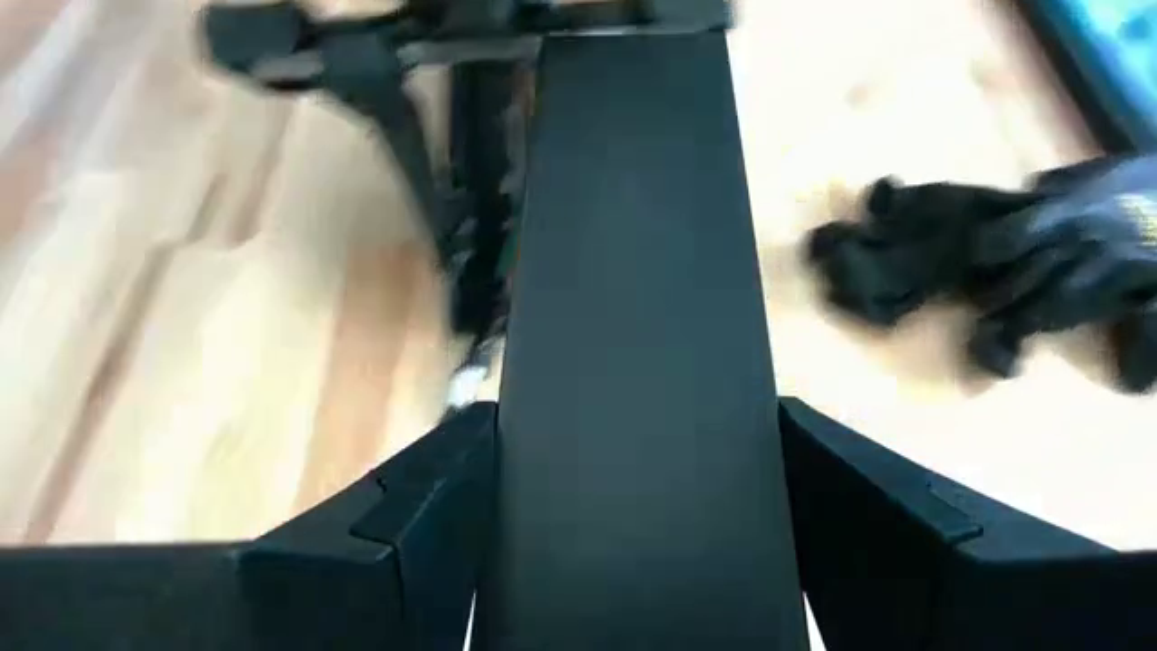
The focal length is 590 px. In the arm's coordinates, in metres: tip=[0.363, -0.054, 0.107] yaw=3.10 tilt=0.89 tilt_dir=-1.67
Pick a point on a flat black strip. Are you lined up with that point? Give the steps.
Flat black strip: at (622, 254)
Where the gripper would land if it went straight down: (635, 426)
Gap right in the picture ≈ -0.004 m
Gap up in the picture ≈ 0.027 m
Picture right, in the arm's axes = (cos(yaw), sin(yaw)) = (cos(3.10), sin(3.10)) = (-0.999, 0.042)
Picture up, in the arm's axes = (-sin(yaw), cos(yaw)) = (-0.042, -0.999)
Move = gap right × picture right + gap up × picture up = -0.004 × (-0.999, 0.042) + 0.027 × (-0.042, -0.999) = (0.003, -0.027) m
New position = tip + move = (0.363, -0.054) + (0.003, -0.027) = (0.366, -0.081) m
Distance to move = √(0.003² + (-0.027)²) = 0.027 m
Lined up (within 0.02 m)? 0.027 ≥ 0.02, so no
